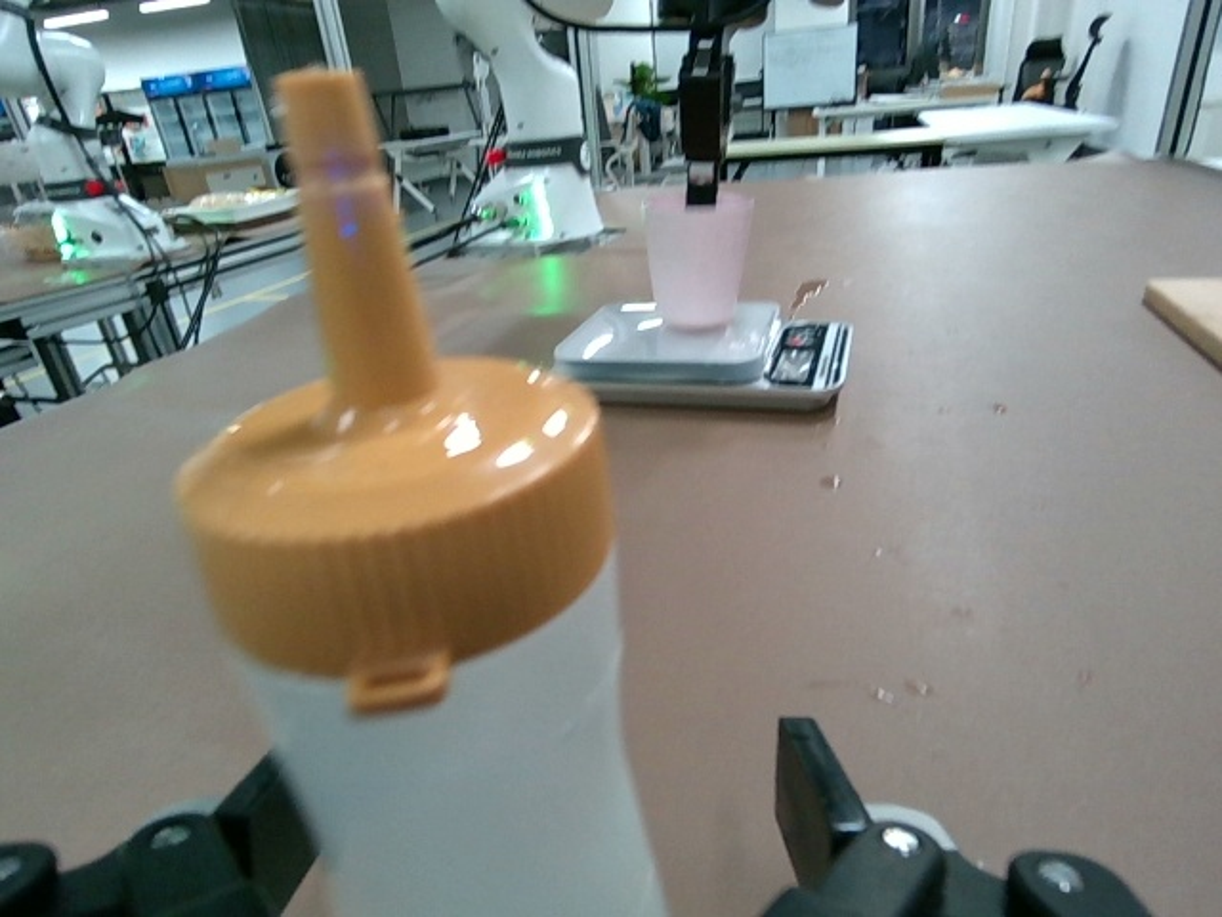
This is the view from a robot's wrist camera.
the depth at the cup?
1: 0.879 metres
2: 0.273 metres
3: 0.490 metres
3
From this photo, how wide is the cup?
1: 0.099 metres
2: 0.066 metres
2
Range to the bottle @ (401,520)?
1: 0.143 metres
2: 0.072 metres
2
